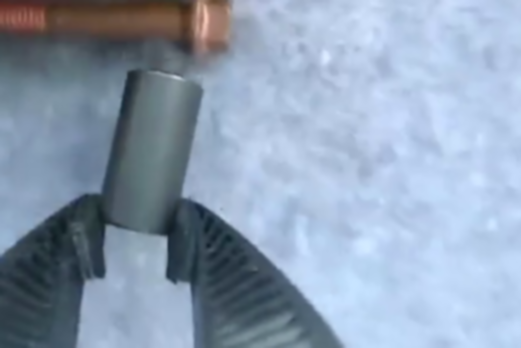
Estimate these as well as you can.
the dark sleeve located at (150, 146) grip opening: 17mm
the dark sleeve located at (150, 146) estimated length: 35mm
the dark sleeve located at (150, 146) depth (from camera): 115mm
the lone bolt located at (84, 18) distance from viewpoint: 136mm
